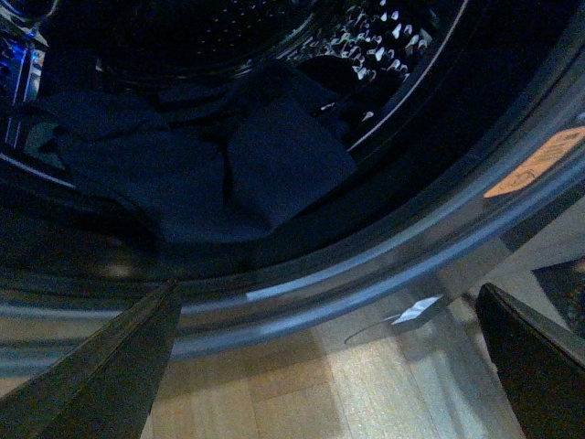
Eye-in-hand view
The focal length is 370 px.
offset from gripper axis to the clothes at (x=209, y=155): 0.075m to the left, 0.030m down
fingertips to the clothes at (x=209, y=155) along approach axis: 0.199m
